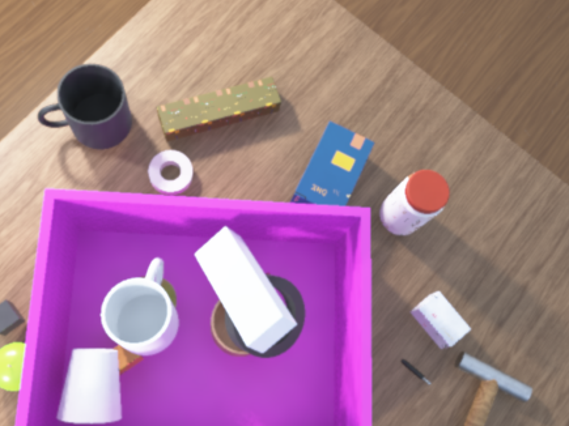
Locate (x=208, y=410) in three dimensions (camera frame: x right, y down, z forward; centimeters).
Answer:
(-10.5, 27.4, 89.8)

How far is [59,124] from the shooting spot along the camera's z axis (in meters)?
0.95

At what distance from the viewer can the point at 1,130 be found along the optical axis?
1707mm

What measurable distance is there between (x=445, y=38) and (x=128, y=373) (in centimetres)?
145.7

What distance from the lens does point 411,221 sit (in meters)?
0.92

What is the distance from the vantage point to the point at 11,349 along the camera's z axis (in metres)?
0.84

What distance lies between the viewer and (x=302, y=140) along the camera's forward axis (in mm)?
1022

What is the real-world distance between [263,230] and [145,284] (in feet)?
0.63

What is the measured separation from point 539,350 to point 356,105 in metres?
0.47

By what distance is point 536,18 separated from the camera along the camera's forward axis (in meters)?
2.00

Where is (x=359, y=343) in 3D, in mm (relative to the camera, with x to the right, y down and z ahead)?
(91, 159, 794)

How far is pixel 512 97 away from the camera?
6.297ft

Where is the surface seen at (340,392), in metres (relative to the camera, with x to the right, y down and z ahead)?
(0.076, 0.244, 0.881)

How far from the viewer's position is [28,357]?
730mm

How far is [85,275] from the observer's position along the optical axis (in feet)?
3.04
